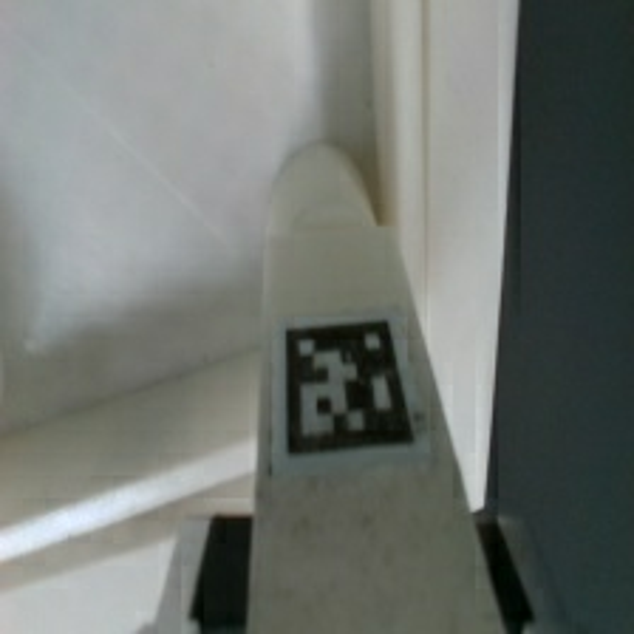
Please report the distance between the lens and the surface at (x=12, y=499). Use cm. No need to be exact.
Roughly 13 cm
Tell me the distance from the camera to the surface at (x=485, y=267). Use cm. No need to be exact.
Roughly 12 cm
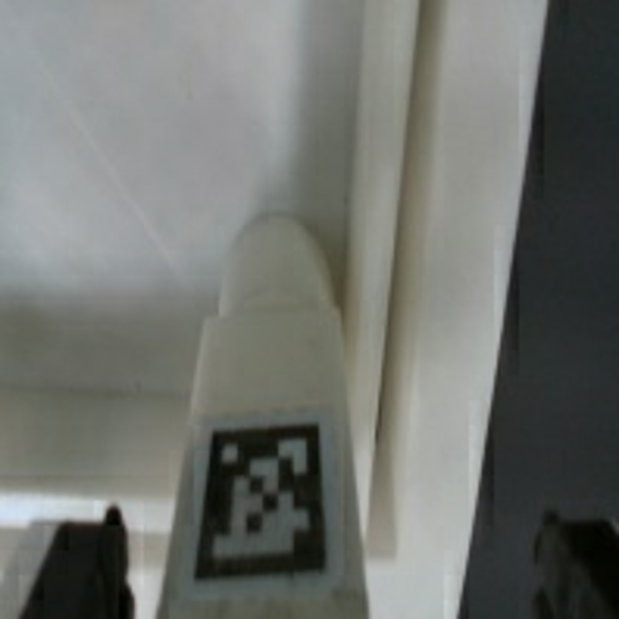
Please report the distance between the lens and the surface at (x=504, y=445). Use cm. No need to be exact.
Roughly 16 cm
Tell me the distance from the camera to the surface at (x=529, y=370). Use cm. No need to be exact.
Roughly 16 cm
